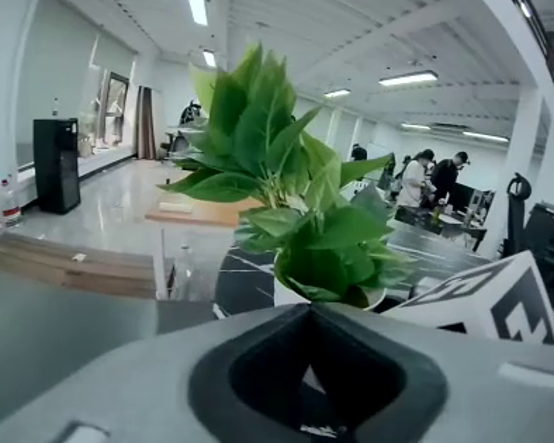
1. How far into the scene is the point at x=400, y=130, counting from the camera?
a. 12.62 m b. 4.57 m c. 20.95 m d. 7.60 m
b
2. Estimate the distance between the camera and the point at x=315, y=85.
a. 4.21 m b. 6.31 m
a
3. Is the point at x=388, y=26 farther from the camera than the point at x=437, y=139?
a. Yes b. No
b
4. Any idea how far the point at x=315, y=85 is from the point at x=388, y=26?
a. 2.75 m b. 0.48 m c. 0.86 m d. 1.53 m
a
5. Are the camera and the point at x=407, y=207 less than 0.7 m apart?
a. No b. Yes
a
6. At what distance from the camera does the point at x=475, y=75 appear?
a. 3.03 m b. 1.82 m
b
